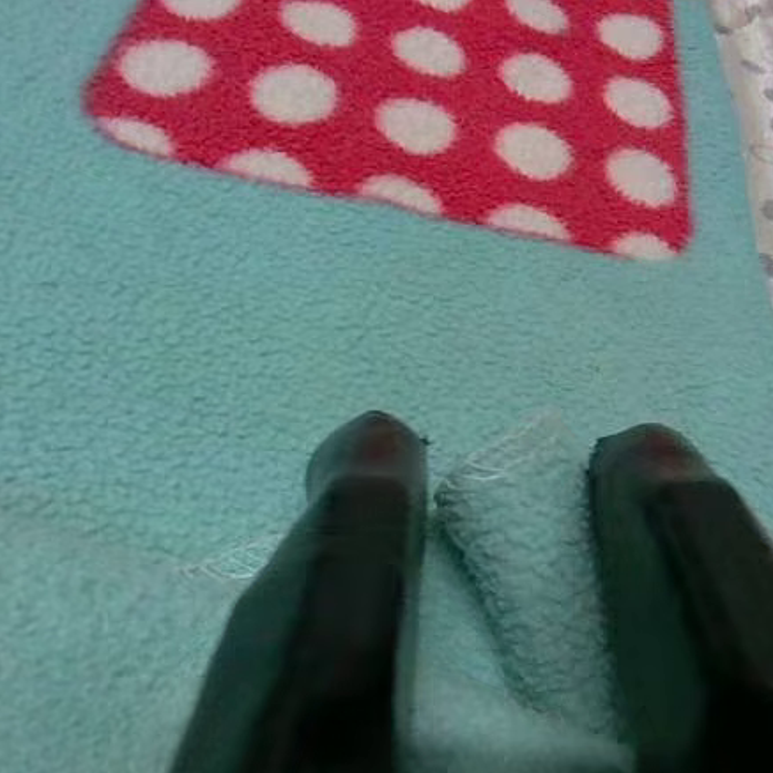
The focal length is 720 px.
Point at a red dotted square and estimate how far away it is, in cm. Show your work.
Location: (512, 114)
Endpoints: (101, 128), (683, 128)
Size in pixels = 683 - 101 = 582 px
Real size ≈ 13.6 cm
Depth = focal length × real size / size in pixels = 720 × 13.6 / 582 = 16.8 cm
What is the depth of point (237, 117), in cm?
14.7
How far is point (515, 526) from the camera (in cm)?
9.9
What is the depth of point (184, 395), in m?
0.107
